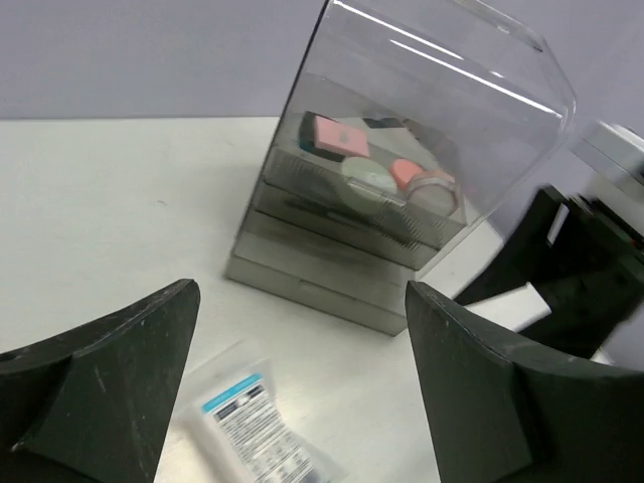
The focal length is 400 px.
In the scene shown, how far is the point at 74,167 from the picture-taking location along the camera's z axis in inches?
19.70

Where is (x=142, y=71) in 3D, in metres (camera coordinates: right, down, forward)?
(-0.237, -0.239, 0.541)

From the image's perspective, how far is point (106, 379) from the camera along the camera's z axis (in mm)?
86

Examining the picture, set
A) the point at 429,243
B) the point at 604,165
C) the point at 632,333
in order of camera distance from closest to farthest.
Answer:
the point at 604,165
the point at 429,243
the point at 632,333

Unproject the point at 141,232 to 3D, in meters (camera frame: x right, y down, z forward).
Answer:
(-0.211, -0.015, 0.480)

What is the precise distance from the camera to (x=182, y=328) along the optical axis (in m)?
0.134

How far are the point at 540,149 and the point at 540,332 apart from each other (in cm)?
20.1

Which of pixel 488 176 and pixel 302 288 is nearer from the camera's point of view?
pixel 488 176

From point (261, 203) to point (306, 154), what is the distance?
88 millimetres

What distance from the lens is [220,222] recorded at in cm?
53.5

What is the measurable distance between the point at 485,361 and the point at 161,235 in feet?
1.530

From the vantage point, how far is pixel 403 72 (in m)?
0.357

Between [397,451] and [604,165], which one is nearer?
[604,165]

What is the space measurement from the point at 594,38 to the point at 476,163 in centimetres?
44.7

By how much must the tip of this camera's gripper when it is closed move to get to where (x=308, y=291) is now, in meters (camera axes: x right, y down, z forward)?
(-0.002, 0.039, 0.336)

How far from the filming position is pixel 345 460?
1.339ft

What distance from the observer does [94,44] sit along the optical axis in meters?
0.483

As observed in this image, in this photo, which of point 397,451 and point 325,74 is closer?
point 325,74

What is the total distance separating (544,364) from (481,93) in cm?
35.8

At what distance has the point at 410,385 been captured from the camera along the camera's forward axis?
49.1 cm

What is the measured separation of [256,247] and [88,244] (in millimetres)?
190

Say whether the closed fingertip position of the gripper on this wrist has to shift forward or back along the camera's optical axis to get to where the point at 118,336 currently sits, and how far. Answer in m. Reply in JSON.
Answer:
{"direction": "back", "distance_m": 0.058}

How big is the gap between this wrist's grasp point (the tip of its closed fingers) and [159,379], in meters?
0.058

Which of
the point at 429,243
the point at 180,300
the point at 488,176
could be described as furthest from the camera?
the point at 429,243

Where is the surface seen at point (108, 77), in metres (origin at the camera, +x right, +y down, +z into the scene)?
(-0.276, -0.224, 0.524)

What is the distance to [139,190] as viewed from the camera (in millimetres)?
517

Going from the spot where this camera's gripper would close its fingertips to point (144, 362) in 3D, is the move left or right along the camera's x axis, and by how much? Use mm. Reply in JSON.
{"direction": "left", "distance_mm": 40}
